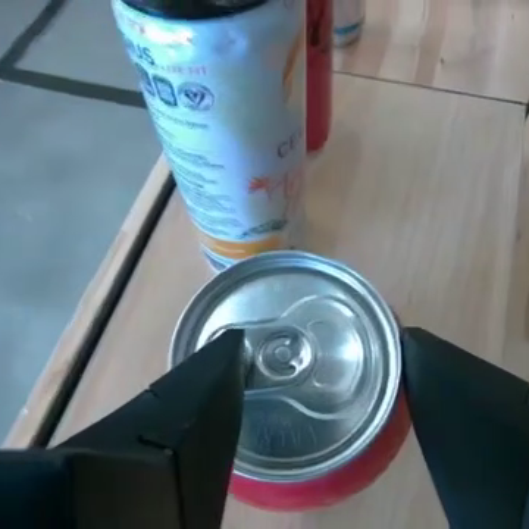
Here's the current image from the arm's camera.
**If I'm looking through this camera, how far away is the red can seen at [318, 131] (centimetres)? A rough figure will do.**
About 28 cm

